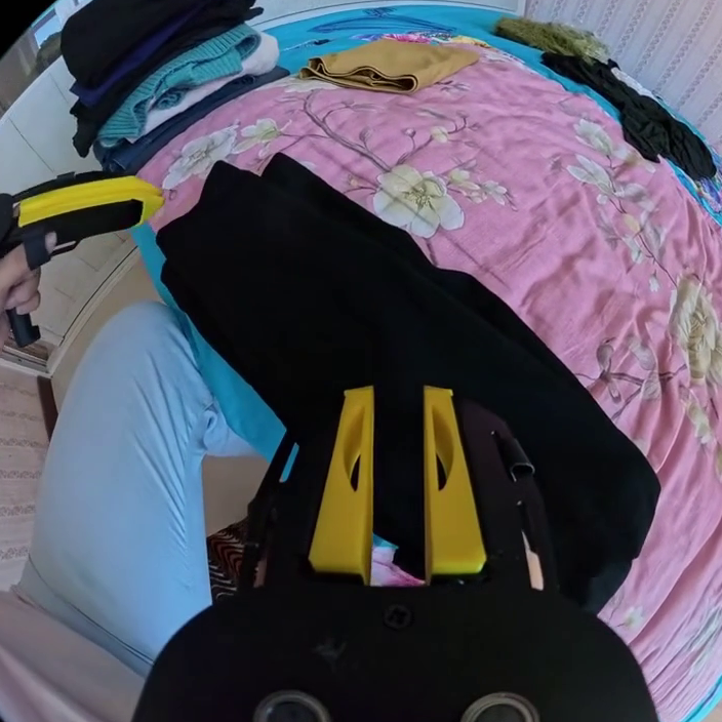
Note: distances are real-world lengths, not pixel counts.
The Euclidean distance from the point at (170, 468) to the point at (337, 219) measures 31.0 cm.
From the lens, the point at (248, 315) is about 23.9 cm away.
The picture puts the point at (155, 422) at a depth of 26.9 cm.
Along the optical axis, the point at (189, 435) is offset behind the point at (210, 290) by 5.6 cm.
Seen from the camera, the point at (605, 196) lies at a depth of 29.7 cm.
The estimated depth of the point at (170, 468) from the camera is 26.6 cm.
Measured point to point, the point at (189, 435) and the point at (210, 290) are 17.4 cm apart.
From the look of it, the point at (337, 219) is 26.0 cm from the camera.
